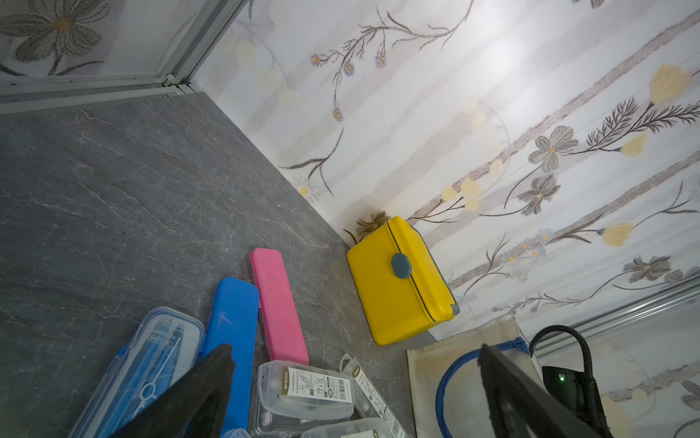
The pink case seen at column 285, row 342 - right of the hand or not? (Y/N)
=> N
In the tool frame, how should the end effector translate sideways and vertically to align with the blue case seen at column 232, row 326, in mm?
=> In the end effector's frame, pointing the fingers straight at the blue case seen at column 232, row 326 calls for a shift of 127 mm left and 119 mm down.
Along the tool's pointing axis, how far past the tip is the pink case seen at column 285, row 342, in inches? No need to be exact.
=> In the pointing direction, the distance still to close between the jaws and the pink case seen at column 285, row 342 is 5 in.
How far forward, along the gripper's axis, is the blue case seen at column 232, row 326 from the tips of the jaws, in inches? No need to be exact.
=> The axial distance from the jaws to the blue case seen at column 232, row 326 is 4 in.
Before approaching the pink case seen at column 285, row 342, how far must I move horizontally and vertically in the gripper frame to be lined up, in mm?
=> To center the pink case seen at column 285, row 342 on the tool axis, the gripper moves 84 mm left and 170 mm down.
